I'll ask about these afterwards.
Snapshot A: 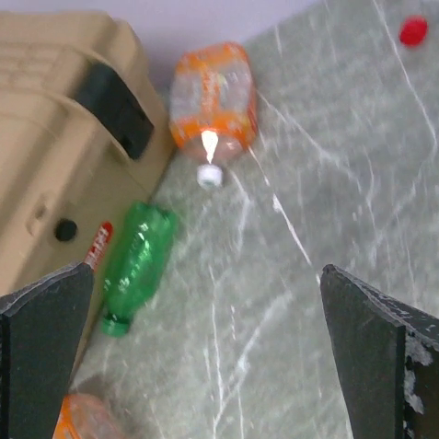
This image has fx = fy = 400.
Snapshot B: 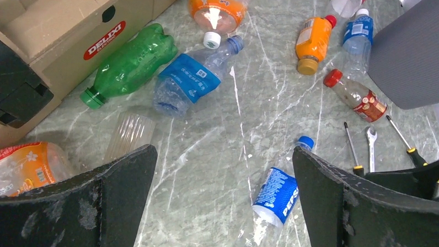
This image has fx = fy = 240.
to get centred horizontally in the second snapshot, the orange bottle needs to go left.
